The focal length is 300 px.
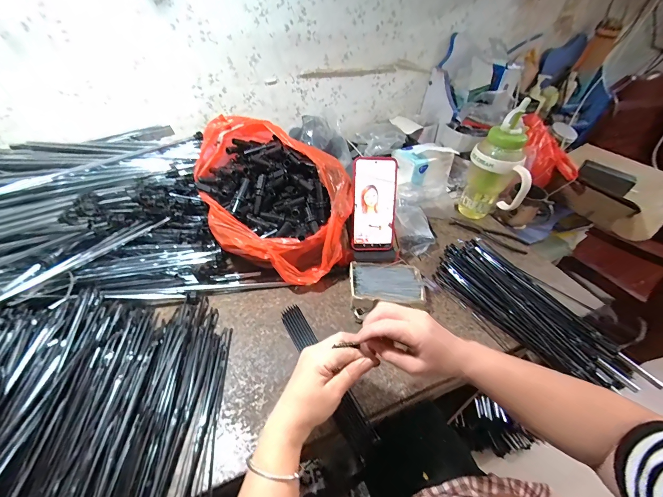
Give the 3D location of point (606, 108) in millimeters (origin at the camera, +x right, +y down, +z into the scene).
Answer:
(945, -481, 1017)

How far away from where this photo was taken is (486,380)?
1.013 feet

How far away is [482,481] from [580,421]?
8.69 inches

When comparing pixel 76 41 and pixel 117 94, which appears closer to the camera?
pixel 76 41

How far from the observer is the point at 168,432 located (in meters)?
0.364

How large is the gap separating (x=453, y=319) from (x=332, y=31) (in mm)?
680

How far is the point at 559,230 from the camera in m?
1.027

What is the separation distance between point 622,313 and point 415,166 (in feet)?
3.729

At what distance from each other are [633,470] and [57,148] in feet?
3.080

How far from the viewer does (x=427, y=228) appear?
65.7 cm

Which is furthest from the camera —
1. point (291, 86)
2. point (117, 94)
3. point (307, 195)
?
point (291, 86)

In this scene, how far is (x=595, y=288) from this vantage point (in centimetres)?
120.2

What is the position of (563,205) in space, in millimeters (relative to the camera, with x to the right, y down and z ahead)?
(675, -125, 864)

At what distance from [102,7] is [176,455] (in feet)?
2.344

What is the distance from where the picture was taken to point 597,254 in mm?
1116

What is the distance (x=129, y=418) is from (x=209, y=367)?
0.103 m

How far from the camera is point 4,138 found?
570 mm

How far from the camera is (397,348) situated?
1.065 ft

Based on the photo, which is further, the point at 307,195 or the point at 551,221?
the point at 551,221

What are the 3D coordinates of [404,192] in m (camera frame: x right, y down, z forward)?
(0.171, -0.131, 0.696)

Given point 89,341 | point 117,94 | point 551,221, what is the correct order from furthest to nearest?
1. point 551,221
2. point 117,94
3. point 89,341

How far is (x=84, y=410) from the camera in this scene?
347 mm
